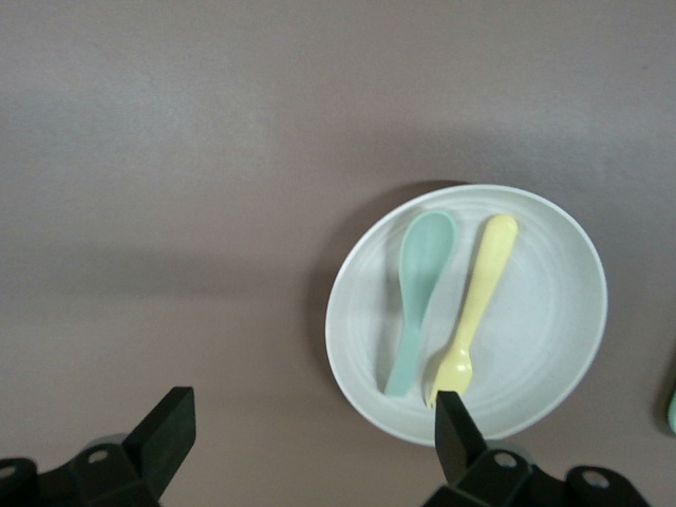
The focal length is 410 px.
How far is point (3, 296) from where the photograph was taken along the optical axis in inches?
11.22

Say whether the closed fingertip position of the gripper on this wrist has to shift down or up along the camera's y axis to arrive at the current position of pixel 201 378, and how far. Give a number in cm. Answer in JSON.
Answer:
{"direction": "down", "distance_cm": 3.0}

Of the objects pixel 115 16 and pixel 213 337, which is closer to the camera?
pixel 115 16

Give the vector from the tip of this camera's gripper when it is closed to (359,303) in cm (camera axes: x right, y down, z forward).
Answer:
(2.4, -2.9, 13.4)

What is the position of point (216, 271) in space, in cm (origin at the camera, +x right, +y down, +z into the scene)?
(-8.9, 1.0, 29.0)

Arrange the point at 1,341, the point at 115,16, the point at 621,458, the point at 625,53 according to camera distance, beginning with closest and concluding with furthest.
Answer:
the point at 115,16 → the point at 625,53 → the point at 1,341 → the point at 621,458

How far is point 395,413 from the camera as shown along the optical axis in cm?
31.8

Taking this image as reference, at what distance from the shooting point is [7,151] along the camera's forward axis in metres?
0.259

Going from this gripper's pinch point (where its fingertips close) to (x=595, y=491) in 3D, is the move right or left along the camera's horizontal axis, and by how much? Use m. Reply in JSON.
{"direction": "right", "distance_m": 0.068}

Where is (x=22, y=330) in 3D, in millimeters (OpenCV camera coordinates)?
(-230, 52, 293)

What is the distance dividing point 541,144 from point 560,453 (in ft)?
0.874

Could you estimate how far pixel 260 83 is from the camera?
0.843 feet

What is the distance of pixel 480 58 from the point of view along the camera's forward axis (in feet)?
0.856

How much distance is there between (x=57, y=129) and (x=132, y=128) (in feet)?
0.153

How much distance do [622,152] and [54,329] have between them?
0.424m

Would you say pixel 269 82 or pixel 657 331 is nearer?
pixel 269 82

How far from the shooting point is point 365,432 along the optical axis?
1.104 ft

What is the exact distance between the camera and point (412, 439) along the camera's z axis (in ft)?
1.016

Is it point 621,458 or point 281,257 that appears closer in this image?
point 281,257

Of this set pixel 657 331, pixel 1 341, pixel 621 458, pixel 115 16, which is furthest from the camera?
pixel 621 458

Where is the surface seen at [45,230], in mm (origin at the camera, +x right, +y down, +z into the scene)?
(-199, -18, 274)

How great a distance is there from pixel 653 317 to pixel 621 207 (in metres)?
0.099

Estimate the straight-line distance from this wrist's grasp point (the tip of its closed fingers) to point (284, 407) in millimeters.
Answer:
173

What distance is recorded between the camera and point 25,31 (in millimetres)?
241

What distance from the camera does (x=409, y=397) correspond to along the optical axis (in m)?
0.323

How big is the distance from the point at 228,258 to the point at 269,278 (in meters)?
0.032
